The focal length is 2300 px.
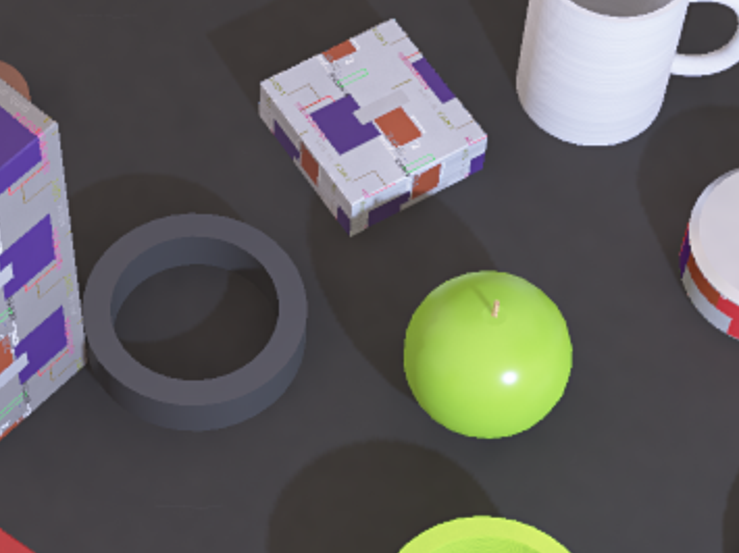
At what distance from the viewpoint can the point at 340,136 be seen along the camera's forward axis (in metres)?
1.082

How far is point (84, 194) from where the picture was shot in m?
1.092

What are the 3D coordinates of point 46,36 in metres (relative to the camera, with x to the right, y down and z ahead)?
(-0.160, -0.119, 1.140)

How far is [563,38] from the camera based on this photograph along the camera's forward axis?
3.483ft

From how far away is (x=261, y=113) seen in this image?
43.92 inches

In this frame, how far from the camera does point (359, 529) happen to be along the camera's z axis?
3.299 ft

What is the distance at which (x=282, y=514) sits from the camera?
1.007 m

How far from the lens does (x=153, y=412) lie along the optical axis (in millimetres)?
1019

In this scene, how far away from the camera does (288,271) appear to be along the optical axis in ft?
3.431

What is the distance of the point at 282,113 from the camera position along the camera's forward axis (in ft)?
3.572
